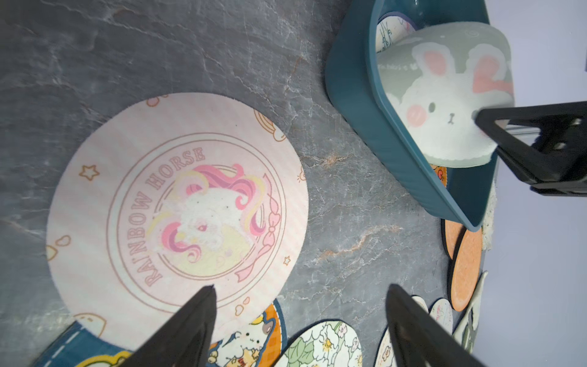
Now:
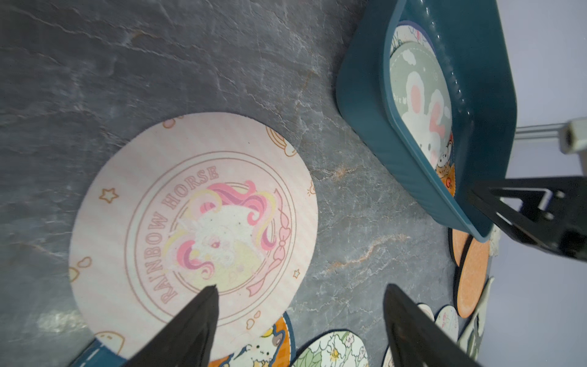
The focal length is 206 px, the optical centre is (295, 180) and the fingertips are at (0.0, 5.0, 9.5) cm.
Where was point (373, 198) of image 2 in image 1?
[364, 188]
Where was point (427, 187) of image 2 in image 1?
[420, 177]
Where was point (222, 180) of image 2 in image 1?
[209, 162]
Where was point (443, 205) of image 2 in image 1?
[436, 196]
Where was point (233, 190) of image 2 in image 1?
[220, 172]
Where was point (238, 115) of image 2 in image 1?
[225, 97]
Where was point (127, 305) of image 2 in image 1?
[108, 287]
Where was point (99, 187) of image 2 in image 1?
[79, 163]
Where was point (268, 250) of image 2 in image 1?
[257, 235]
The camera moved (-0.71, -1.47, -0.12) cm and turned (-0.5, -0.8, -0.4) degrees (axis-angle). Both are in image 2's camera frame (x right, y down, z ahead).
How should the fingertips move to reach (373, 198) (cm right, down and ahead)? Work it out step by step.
Match in image 1: (364, 188)
Lens distortion: small
Corrected for the turn = (364, 188) rotated by (0.5, 0.8, 0.4) degrees = (367, 187)
Shift in y = 187 - 198 = -11 px
Pixels from centre = 187 - 180 = 7 px
Depth = (focal length * move down - pixels from centre * move ahead) / shift = (206 * (-1.47) - 7 * (-0.12)) / (-11) = (-302.82 - (-0.84)) / (-11) = -301.98 / (-11) = 27.5 cm
Right of the camera = (x - centre x) * depth / focal length = (373 - 295) * 27.5 / 206 = 10.4 cm
Down from the camera = (y - centre y) * depth / focal length = (198 - 180) * 27.5 / 206 = 2.4 cm
Offset = (right, down, depth) - fingertips = (10.4, 2.4, 27.5) - (0.0, 5.0, 9.5) = (10.4, -2.6, 18.0) cm
Between the fingers? no
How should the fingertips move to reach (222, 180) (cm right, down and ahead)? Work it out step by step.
Match in image 1: (209, 162)
Lens distortion: small
Corrected for the turn = (209, 162) rotated by (0.5, 0.8, 0.4) degrees = (212, 160)
Shift in y = 160 - 180 = -20 px
Pixels from centre = 160 - 180 = -20 px
Depth = (focal length * move down - pixels from centre * move ahead) / shift = (206 * (-1.47) - (-20) * (-0.12)) / (-20) = (-302.82 - 2.4) / (-20) = -305.22 / (-20) = 15.3 cm
Right of the camera = (x - centre x) * depth / focal length = (222 - 295) * 15.3 / 206 = -5.4 cm
Down from the camera = (y - centre y) * depth / focal length = (180 - 180) * 15.3 / 206 = 0.0 cm
Offset = (right, down, depth) - fingertips = (-5.4, 0.0, 15.3) - (0.0, 5.0, 9.5) = (-5.4, -5.0, 5.8) cm
Between the fingers? no
